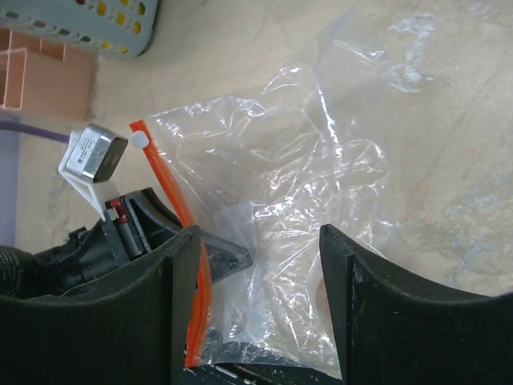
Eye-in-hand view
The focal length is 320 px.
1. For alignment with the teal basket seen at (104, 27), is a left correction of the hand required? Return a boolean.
True
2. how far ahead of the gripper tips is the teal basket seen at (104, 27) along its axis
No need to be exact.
About 29 centimeters, forward only.
